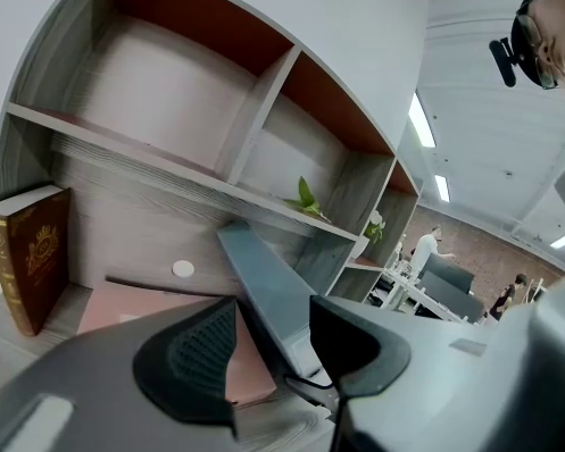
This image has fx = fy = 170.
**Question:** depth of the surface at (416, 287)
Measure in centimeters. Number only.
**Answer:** 181.1

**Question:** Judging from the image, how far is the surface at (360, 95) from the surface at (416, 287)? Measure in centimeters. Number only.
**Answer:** 233.9

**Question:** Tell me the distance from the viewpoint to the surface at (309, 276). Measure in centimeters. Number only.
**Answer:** 44.9

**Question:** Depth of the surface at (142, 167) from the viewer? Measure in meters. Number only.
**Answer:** 0.218

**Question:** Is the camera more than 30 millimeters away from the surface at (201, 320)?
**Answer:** Yes.

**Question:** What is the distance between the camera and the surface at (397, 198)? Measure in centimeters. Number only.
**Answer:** 53.8

